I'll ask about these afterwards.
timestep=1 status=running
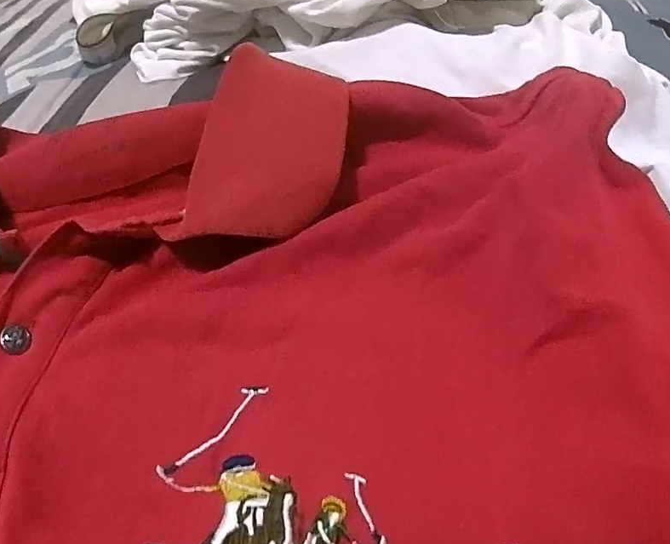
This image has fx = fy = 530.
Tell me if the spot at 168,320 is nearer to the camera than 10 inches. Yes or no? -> yes
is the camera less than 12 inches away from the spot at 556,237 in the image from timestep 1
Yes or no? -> yes
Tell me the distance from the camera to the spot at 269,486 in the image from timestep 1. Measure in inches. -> roughly 4.6 inches
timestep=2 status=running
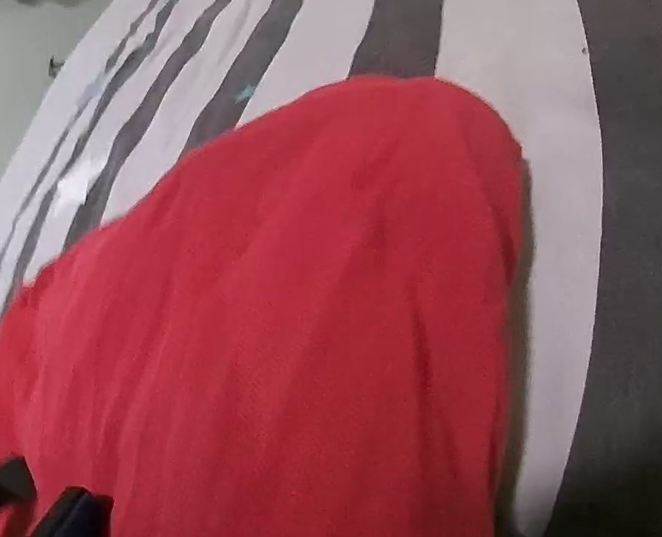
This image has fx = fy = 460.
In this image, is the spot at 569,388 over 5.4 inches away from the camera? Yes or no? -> no
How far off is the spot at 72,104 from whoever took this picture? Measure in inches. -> roughly 18.5 inches
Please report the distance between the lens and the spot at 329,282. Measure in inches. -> roughly 3.8 inches
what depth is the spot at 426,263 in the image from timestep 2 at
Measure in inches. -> roughly 3.8 inches
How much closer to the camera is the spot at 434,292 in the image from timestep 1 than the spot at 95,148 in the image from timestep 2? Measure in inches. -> 6.8 inches
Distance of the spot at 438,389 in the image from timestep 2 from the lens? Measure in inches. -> roughly 3.3 inches
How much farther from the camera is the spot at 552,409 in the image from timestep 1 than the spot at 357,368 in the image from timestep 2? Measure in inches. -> 1.5 inches
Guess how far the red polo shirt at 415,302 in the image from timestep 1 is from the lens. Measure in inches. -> roughly 6.1 inches
